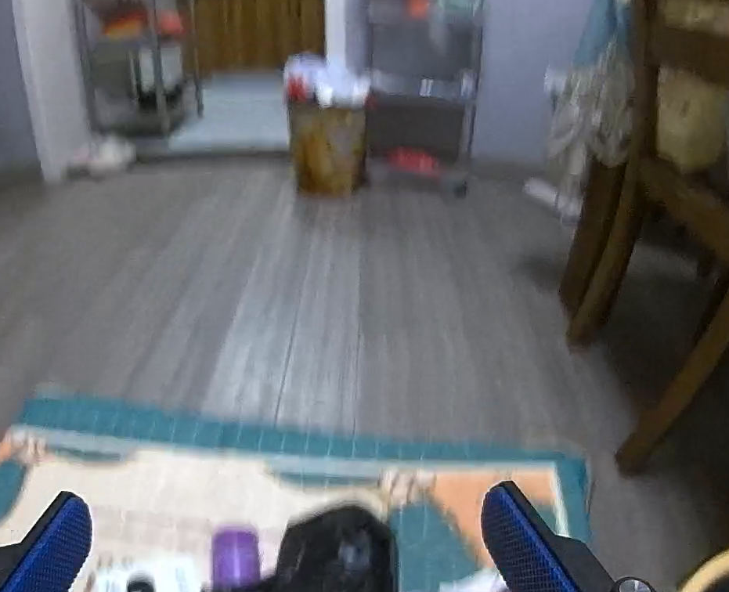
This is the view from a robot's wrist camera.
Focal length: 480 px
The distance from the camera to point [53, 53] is 4.8 feet.
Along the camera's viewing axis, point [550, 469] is 1.2 feet out.
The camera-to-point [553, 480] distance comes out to 1.2 feet.
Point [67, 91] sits 5.3 feet from the camera.
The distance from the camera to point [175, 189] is 4.7 feet.
